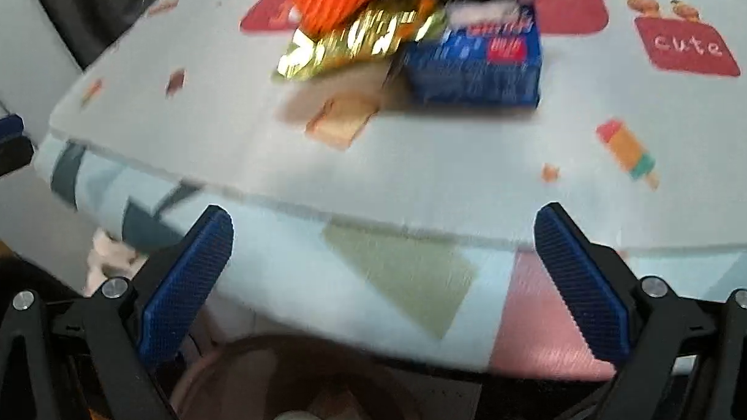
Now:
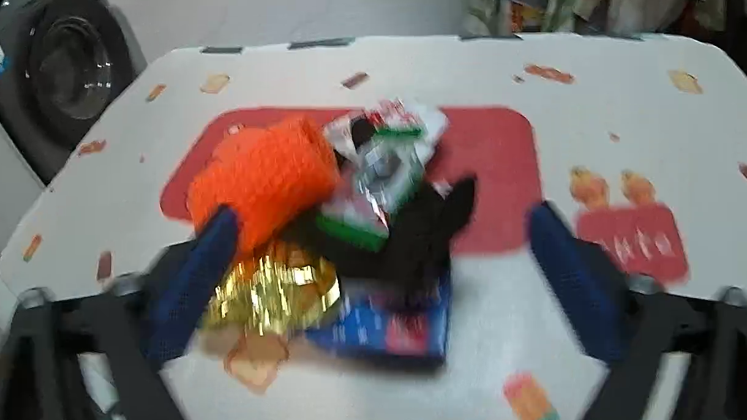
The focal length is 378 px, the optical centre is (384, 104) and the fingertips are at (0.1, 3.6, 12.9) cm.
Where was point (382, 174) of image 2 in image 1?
out of view
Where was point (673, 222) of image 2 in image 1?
[720, 38]
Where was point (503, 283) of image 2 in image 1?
[581, 56]
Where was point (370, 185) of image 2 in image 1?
out of view
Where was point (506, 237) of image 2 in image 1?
[577, 25]
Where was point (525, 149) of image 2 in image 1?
out of view
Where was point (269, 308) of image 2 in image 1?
[370, 38]
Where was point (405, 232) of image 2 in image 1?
out of view
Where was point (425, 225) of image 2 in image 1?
out of view
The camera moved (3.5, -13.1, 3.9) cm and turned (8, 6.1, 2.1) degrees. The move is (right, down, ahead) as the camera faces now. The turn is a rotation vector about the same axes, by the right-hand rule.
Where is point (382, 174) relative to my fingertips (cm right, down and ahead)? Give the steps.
In image 1: out of view, so can't triangulate
Estimated depth ≈ 22.0 cm
Right of the camera = (x − centre x) × depth ÷ focal length = (382 − 384) × 22.0 ÷ 378 = -0.1 cm
Down from the camera = (y − centre y) × depth ÷ focal length = (174 − 104) × 22.0 ÷ 378 = 4.1 cm
Offset = (right, down, depth) − fingertips = (-0.1, 4.1, 22.0) − (0.1, 3.6, 12.9) = (-0.2, 0.5, 9.1) cm
Would the fingertips close on that exact spot? no
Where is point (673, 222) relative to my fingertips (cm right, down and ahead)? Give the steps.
In image 1: (720, 38)
Lens distortion: too large to triangulate
Estimated depth ≈ 23.1 cm
Right of the camera ≈ 23.7 cm
Down from the camera ≈ 9.7 cm
Offset = (right, down, depth) − fingertips = (23.7, 9.7, 23.1) − (0.1, 3.6, 12.9) = (23.6, 6.1, 10.2) cm
Would the fingertips close on that exact spot? no
